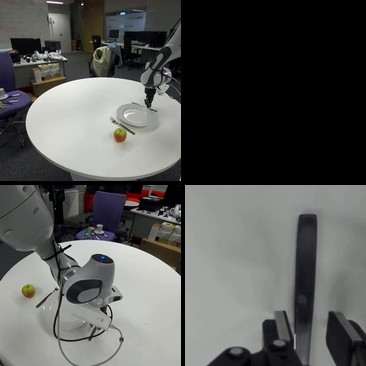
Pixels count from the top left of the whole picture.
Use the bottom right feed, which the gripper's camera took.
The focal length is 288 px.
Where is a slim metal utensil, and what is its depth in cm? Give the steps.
Position in the image: (306, 258)
Opposite edges: (294, 288), (314, 289)
Span in pixels = √((314 - 294)² + (289 - 288)²) = 20 px
Actual span ≈ 1.2 cm
Depth = focal length × actual span / span in pixels = 288 × 1.2 / 20 = 17.3 cm
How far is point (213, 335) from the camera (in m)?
0.182
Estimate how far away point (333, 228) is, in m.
0.161
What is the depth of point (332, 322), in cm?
16.0
